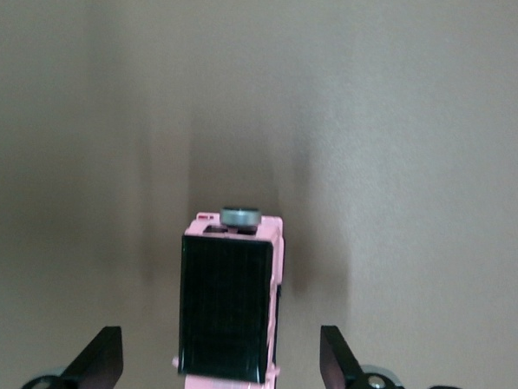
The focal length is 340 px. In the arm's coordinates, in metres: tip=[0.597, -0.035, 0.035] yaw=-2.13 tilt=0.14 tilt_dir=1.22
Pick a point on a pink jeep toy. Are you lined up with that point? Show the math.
Pink jeep toy: pixel (227, 319)
Where the gripper would land: (221, 332)
Gap right in the picture ≈ 0.007 m
Gap up in the picture ≈ 0.016 m
Picture right, in the arm's axes = (cos(yaw), sin(yaw)) = (cos(-2.13), sin(-2.13)) = (-0.531, -0.848)
Picture up, in the arm's axes = (-sin(yaw), cos(yaw)) = (0.848, -0.531)
Move = gap right × picture right + gap up × picture up = 0.007 × (-0.531, -0.848) + 0.016 × (0.848, -0.531) = (0.010, -0.014) m
Goal = tip + move = (0.597, -0.035) + (0.010, -0.014) = (0.607, -0.049) m
Distance to move = √(0.010² + (-0.014)²) = 0.017 m
Lined up (within 0.02 m)? 0.017 < 0.02, so yes
